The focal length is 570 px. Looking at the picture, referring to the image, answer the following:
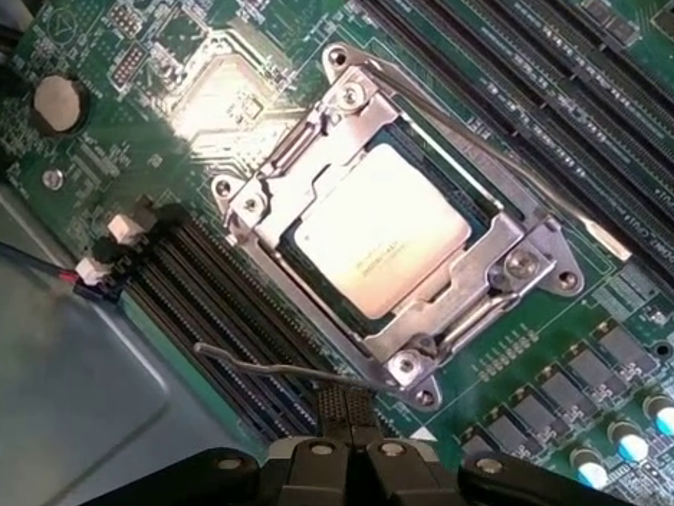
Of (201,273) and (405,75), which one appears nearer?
(405,75)

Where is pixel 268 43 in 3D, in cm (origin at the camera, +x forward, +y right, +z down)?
(17.5, -2.2, -6.6)

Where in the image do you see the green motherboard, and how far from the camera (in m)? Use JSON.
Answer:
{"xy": [519, 40], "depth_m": 0.154}

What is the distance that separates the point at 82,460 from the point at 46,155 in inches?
4.43

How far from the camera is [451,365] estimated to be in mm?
178

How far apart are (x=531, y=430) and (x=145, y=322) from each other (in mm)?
132

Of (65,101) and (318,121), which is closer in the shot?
(318,121)

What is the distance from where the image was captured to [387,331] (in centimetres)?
17.3

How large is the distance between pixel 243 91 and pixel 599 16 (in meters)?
0.10

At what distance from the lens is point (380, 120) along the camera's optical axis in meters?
0.16

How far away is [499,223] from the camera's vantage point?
0.16m

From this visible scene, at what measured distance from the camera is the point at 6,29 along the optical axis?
0.21 metres

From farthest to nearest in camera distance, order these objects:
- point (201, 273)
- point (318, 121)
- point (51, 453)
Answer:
point (201, 273)
point (318, 121)
point (51, 453)

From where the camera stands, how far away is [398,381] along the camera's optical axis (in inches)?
7.07

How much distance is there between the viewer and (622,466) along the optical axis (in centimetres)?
17.1

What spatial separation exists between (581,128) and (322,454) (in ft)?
0.36

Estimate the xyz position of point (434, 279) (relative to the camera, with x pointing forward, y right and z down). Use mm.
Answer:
(169, 28, 8)

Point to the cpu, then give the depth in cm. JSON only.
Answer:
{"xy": [377, 233], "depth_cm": 16.9}

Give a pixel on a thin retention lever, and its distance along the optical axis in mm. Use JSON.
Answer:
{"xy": [259, 368], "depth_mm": 191}

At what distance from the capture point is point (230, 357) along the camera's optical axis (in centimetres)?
19.3
